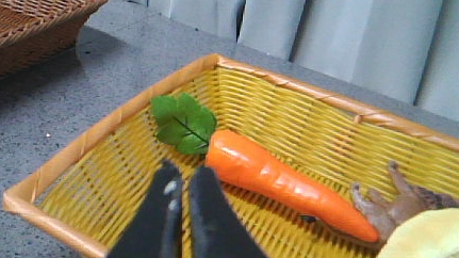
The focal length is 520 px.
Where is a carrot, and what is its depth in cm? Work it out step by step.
Position in the image: (242, 163)
Edges: (152, 103), (368, 242)
Size in pixels = sqrt((368 - 152)^2 + (242 - 103)^2) = 257 px
Physical size ≈ 19.0 cm
Depth = focal length * physical size / size in pixels = 520 * 19.0 / 257 = 38.4 cm
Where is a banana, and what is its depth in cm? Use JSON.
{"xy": [445, 246], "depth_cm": 34.0}
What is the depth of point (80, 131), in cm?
48.0
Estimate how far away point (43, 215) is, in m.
0.288
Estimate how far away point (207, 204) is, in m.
0.093
